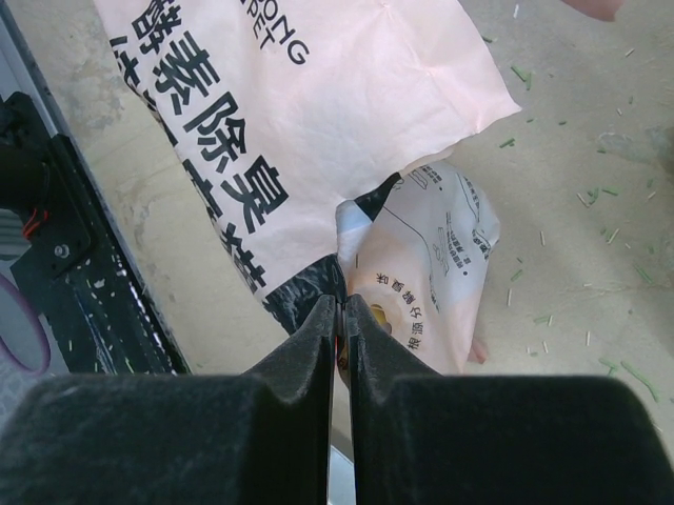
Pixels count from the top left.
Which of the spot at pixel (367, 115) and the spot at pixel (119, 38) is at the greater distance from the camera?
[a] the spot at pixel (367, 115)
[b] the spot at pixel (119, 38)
[b] the spot at pixel (119, 38)

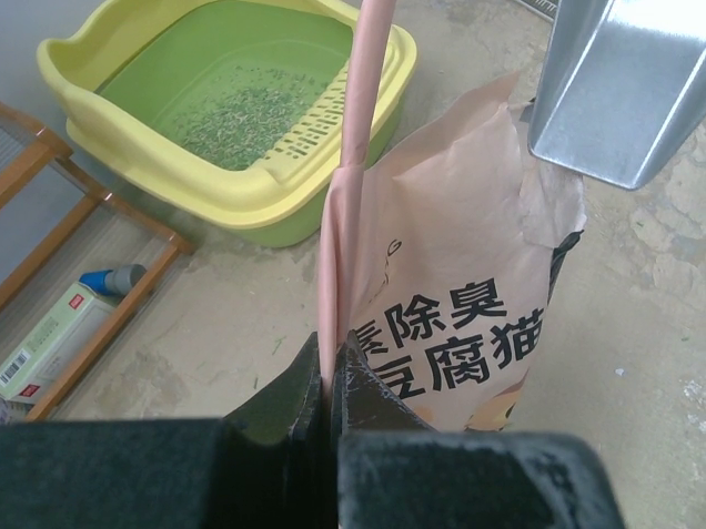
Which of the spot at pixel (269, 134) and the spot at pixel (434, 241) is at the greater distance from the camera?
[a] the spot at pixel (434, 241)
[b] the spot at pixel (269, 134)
[b] the spot at pixel (269, 134)

